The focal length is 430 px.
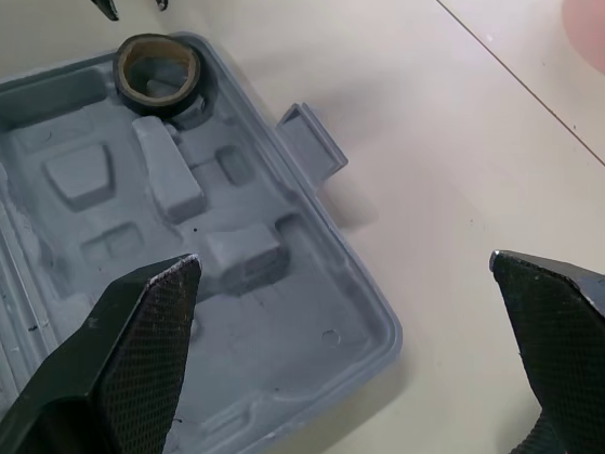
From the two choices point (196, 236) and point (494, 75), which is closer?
point (196, 236)

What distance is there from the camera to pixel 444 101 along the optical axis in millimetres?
262

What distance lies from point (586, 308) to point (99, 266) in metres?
0.176

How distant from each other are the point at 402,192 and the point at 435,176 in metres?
0.024

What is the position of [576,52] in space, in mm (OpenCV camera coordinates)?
(199, -127, 304)

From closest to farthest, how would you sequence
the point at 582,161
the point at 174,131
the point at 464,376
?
the point at 464,376 → the point at 174,131 → the point at 582,161

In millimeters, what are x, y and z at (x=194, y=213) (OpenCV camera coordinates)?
(-49, -6, 196)

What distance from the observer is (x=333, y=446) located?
16.3 centimetres

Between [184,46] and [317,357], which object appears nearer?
[317,357]

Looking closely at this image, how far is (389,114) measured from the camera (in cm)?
24.9

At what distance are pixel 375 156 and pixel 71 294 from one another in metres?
0.159

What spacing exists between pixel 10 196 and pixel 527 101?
293mm

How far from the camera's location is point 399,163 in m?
0.232

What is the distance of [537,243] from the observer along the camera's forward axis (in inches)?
8.61

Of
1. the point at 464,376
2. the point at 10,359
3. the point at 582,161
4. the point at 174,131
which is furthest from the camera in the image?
the point at 582,161

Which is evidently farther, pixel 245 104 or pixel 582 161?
pixel 582 161

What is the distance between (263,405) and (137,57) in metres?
0.181

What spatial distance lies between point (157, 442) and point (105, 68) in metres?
0.204

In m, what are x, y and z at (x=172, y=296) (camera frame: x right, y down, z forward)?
(-0.026, 0.014, 0.085)

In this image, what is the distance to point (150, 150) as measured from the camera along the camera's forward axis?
0.671 ft

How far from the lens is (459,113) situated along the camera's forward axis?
0.258 metres

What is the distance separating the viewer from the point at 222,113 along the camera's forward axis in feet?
0.738

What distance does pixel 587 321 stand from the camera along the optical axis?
67mm
